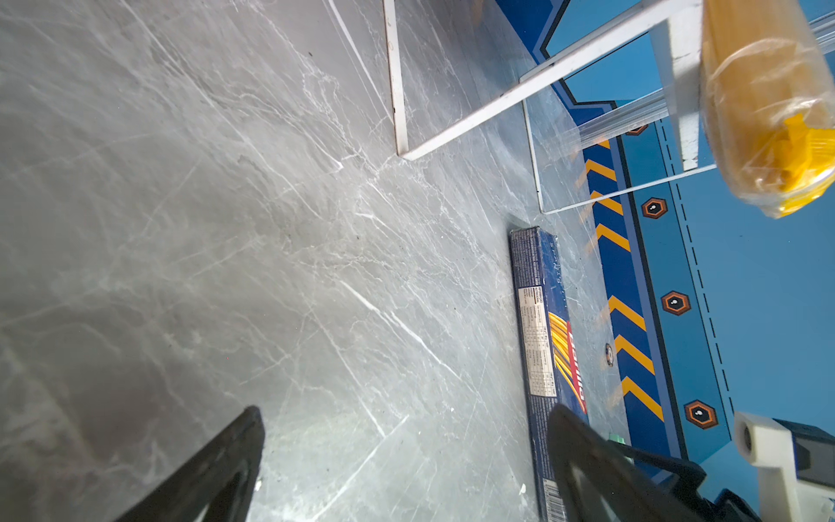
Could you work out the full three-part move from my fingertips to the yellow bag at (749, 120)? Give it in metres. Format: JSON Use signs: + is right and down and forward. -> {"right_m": 0.170, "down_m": -0.079, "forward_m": 0.092}
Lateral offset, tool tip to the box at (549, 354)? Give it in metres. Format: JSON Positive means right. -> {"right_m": 0.140}
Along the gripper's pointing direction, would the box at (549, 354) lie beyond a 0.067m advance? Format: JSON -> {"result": true}
